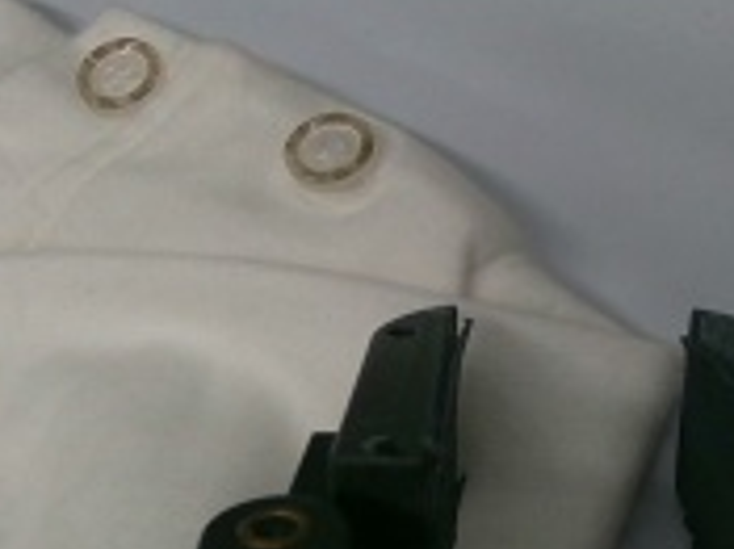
Q1. Tell me how far into the scene the spot at (681, 546) sits, measured from the camera. In centimetres, please.
A1. 10.3 centimeters

Q2. How far does the camera sit from the spot at (497, 64) (centimetres)?
A2. 14.2 centimeters

Q3. How far back from the lens is the spot at (241, 383) (centimetres)?
A3. 11.9 centimeters

Q4. Please give distance of the spot at (497, 64) from the spot at (471, 442). In centimetres, please.
A4. 7.2 centimeters

Q5. how far apart the spot at (312, 73) and the spot at (681, 546)
In centimetres, please.
A5. 9.3 centimeters

Q6. What depth does the camera see the spot at (471, 442) at (centimetres)?
A6. 9.2 centimeters

